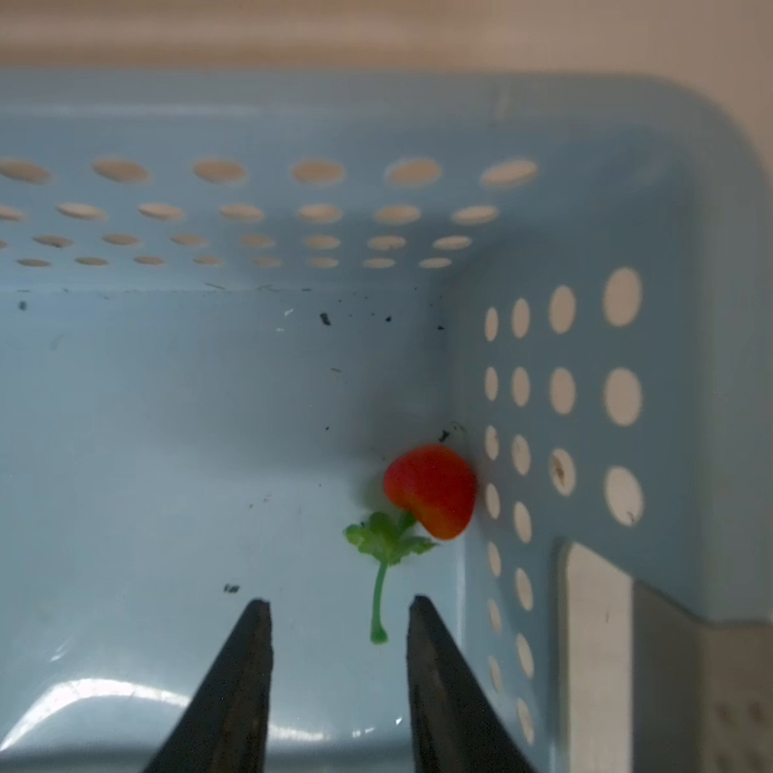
[request] Robot, how far forward along the gripper's pointing direction is the light blue perforated basket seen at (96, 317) from your fingertips? Use a full sentence.
[reply] Ignoring sideways offset, the light blue perforated basket is ahead of the fingertips along the gripper's pointing direction by 7.0 centimetres.
[request] Looking at the image, how far left or right of the fingertips is the light blue perforated basket? Use a full sentence.
[reply] The lateral offset of the light blue perforated basket from the gripper fingertips is 7.5 centimetres to the left.
